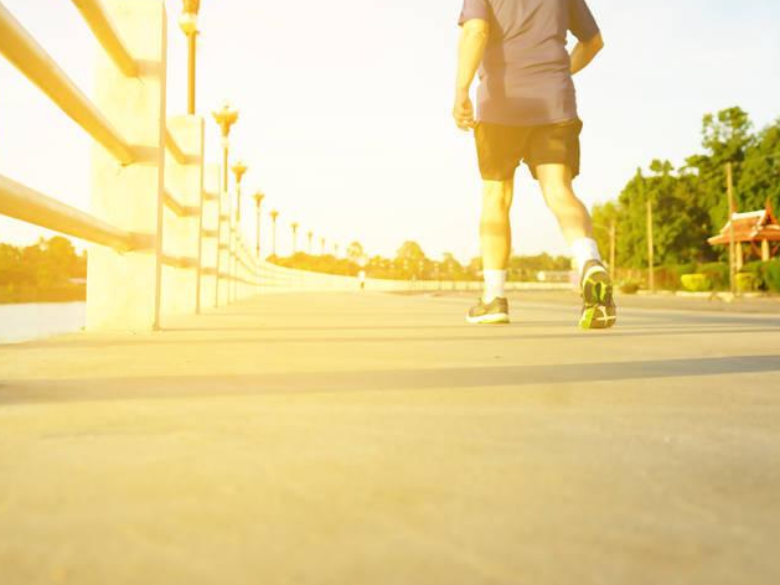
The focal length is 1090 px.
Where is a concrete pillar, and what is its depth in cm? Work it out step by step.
Pixel: (134, 181)
Endpoints: (122, 329), (139, 1)
Size in pixels = √((139 - 122)² + (329 - 1)²) = 328 px
Physical size ≈ 121.1 cm
Distance from the camera = focal length × physical size / size in pixels = 1090 × 121.1 / 328 = 402.4 cm
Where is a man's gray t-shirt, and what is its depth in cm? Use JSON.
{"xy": [526, 39], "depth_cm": 441.9}
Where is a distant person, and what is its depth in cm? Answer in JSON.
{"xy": [528, 109], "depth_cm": 438.7}
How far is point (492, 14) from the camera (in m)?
4.48
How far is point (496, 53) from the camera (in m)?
4.49
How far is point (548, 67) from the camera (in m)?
4.41
